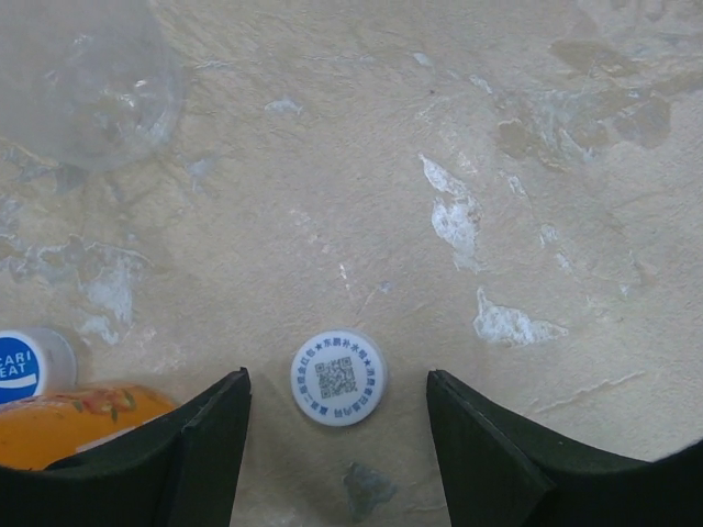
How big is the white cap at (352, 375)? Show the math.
Real span ≈ 3.0 cm
Opposite edges: (291, 384), (387, 371)
Apparent span = sqrt((387 - 291)^2 + (384 - 371)^2) = 97 px
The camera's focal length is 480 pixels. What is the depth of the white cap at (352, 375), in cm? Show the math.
Distance from the camera = focal length * real span / apparent span = 480 * 3.0 / 97 = 14.8 cm
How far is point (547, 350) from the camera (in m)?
0.153
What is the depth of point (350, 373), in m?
0.145
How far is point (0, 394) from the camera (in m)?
0.153
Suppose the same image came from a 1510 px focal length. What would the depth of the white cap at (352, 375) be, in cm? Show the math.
Distance from the camera = focal length * real span / apparent span = 1510 * 3.0 / 97 = 46.7 cm
